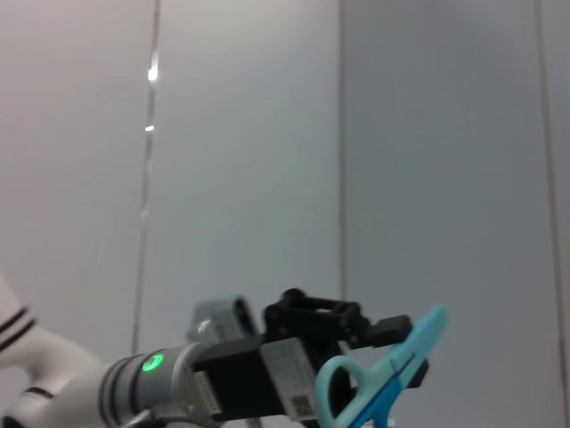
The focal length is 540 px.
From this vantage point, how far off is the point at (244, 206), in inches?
35.8
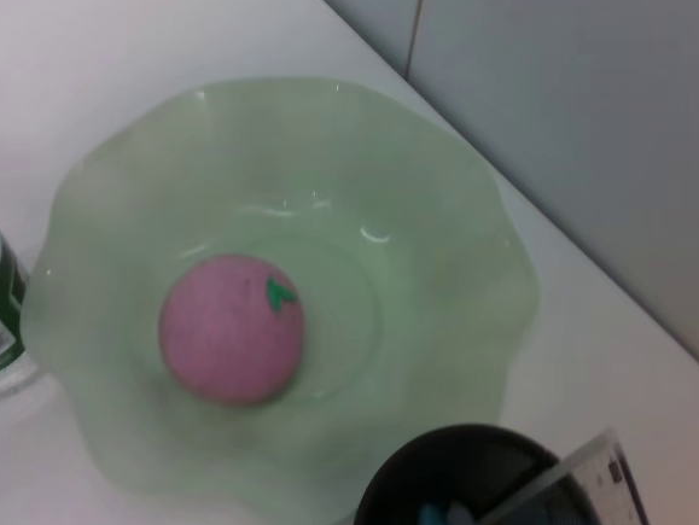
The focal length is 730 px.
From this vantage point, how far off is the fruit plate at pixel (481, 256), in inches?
13.9
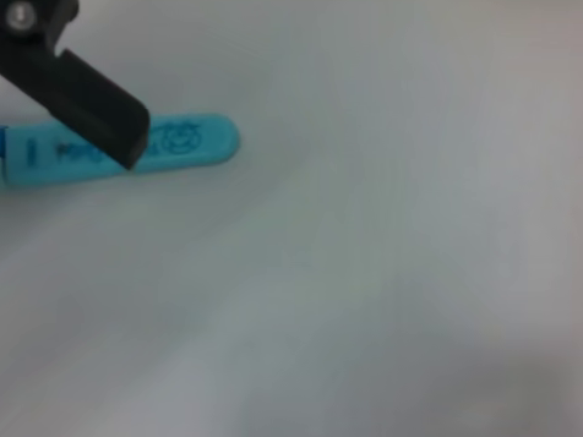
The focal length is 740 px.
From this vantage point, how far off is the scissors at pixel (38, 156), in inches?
8.5
